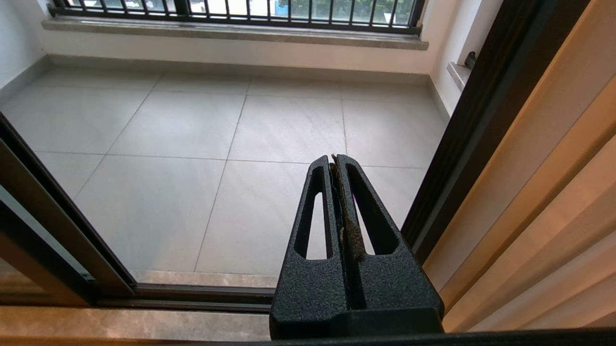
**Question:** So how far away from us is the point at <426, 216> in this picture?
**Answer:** 710 mm

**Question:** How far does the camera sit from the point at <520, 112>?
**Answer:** 443 mm

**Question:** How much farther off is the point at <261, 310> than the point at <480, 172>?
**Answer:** 494 mm

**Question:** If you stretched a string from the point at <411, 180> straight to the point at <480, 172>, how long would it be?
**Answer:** 1006 mm

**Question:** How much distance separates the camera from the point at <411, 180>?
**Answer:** 1507 mm

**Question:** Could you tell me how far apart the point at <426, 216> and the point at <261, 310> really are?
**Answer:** 634 mm

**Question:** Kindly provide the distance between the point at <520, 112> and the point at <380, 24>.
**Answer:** 1799 mm

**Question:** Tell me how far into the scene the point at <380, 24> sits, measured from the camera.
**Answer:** 2001 mm

